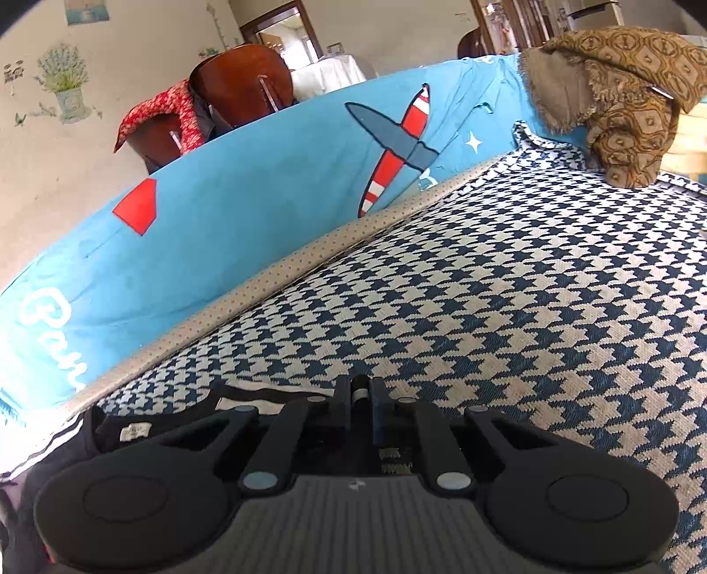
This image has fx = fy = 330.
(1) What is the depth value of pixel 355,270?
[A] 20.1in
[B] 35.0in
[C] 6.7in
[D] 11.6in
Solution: [D] 11.6in
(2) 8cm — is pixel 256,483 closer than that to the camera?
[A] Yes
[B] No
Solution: [A] Yes
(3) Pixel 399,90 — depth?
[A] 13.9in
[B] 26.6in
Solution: [A] 13.9in
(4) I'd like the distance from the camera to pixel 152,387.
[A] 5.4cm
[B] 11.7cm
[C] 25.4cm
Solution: [C] 25.4cm
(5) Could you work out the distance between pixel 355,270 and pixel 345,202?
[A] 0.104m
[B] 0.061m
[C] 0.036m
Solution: [A] 0.104m
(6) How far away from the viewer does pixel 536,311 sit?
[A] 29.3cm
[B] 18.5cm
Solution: [B] 18.5cm
